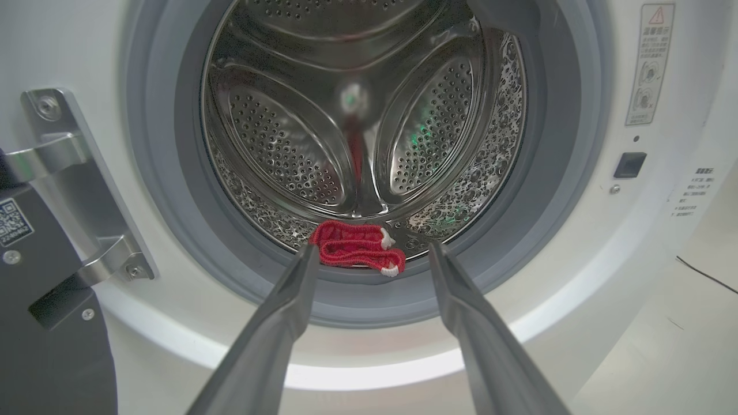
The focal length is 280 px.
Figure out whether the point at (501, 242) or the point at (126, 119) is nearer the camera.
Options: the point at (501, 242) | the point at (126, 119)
the point at (126, 119)
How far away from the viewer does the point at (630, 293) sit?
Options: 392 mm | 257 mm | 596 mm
257 mm
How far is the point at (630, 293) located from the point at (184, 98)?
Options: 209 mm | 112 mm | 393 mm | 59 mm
393 mm
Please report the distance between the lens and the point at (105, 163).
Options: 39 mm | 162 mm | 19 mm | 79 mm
162 mm
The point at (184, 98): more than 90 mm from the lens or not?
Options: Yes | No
Yes
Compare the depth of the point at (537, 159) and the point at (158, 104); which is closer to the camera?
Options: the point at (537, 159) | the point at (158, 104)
the point at (158, 104)
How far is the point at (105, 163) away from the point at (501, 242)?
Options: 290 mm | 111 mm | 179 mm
290 mm
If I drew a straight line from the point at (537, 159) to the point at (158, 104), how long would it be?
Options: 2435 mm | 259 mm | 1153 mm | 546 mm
259 mm
